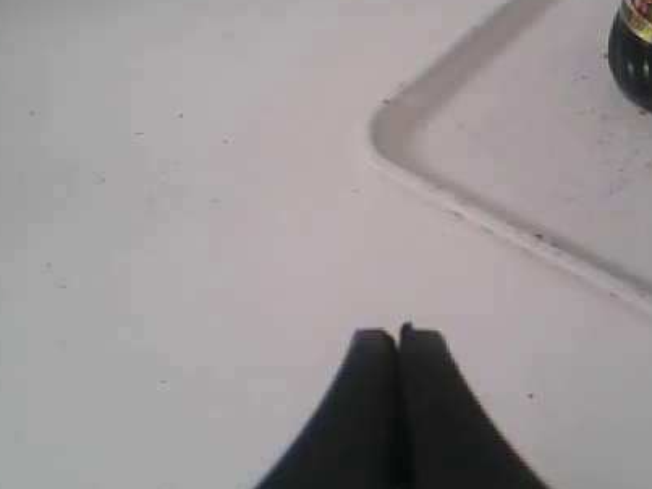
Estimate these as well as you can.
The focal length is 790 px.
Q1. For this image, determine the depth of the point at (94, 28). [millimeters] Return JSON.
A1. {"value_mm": 438}

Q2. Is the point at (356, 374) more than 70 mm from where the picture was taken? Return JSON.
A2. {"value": true}

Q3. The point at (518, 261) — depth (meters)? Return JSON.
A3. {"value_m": 0.297}

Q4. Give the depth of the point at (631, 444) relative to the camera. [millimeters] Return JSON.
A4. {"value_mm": 246}

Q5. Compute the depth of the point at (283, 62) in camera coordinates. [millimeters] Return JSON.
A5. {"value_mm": 400}

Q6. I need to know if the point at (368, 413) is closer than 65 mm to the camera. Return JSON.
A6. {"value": false}

